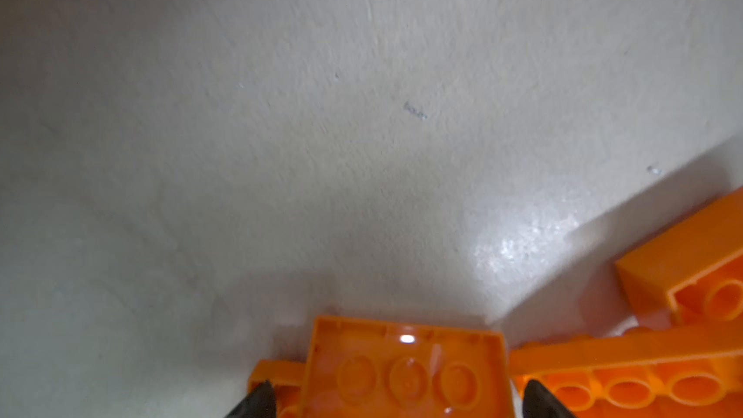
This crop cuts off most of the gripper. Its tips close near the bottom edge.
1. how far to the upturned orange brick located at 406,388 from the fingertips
0.9 cm
